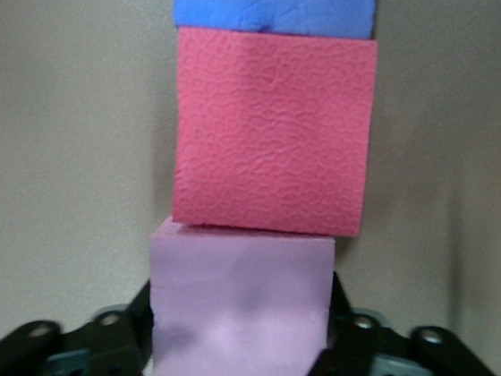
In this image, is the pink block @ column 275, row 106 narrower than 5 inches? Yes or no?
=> yes
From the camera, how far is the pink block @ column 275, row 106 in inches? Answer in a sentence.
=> The estimated depth of the pink block @ column 275, row 106 from the camera is 4.1 inches.
